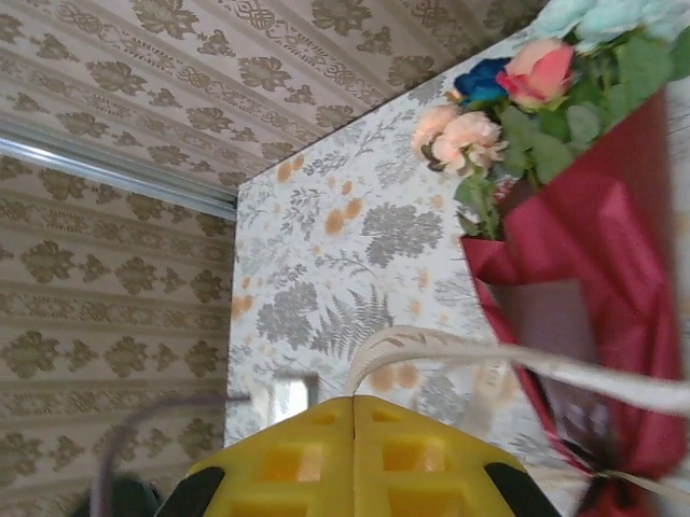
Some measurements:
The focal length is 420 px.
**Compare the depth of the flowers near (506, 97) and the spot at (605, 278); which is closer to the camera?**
I'd say the spot at (605, 278).

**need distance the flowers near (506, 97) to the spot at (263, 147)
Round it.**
Looks like 17 inches.

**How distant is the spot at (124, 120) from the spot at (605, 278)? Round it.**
The distance is about 26 inches.

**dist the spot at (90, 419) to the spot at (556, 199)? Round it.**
They're about 28 inches apart.

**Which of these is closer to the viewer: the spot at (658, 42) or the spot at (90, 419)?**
I'd say the spot at (658, 42).

